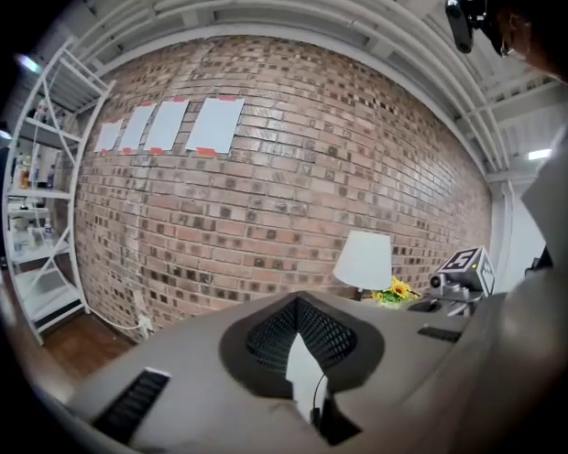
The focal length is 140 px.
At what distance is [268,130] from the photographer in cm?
52.2

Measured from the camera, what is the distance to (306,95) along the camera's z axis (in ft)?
1.708

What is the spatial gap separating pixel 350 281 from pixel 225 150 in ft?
2.203

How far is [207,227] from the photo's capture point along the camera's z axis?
53.0cm

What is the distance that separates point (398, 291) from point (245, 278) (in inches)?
25.84

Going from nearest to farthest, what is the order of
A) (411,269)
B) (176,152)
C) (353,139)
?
(176,152) → (353,139) → (411,269)

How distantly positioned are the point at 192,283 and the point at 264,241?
1.245 ft

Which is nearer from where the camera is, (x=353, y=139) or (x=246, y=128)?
(x=246, y=128)

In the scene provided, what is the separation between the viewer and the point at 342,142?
555 millimetres

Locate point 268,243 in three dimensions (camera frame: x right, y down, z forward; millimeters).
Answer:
(-61, 69, 560)

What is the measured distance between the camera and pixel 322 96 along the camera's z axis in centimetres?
52.8

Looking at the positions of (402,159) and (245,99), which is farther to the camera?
(402,159)

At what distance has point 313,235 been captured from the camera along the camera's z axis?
57.5 cm

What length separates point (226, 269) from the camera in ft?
1.802

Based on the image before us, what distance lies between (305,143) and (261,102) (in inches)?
11.67

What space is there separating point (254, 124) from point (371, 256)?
68.6 centimetres

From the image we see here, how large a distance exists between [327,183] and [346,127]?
0.326 m

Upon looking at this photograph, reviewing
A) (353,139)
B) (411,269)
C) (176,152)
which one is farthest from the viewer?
(411,269)

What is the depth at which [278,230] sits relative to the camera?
56.0 centimetres

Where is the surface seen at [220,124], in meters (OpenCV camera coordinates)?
(-0.287, -0.451, 0.498)

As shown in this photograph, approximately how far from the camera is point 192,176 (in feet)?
1.666

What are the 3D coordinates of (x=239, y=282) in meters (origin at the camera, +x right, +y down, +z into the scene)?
(-0.190, 0.236, 0.558)

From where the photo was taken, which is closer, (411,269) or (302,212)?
(302,212)
